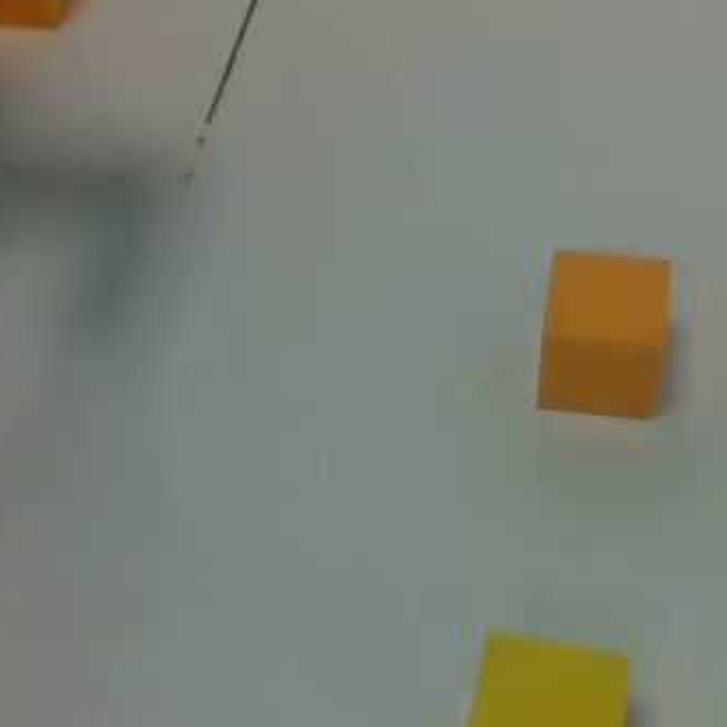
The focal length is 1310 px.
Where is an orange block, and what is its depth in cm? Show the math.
Location: (609, 299)
Endpoints: (598, 414), (613, 255)
Apparent size = √((613 - 598)² + (414 - 255)²) = 160 px
Physical size ≈ 5.5 cm
Depth = focal length × physical size / apparent size = 1310 × 5.5 / 160 = 45.0 cm
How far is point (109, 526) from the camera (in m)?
0.44
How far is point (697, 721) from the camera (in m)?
0.40
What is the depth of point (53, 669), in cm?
40.8
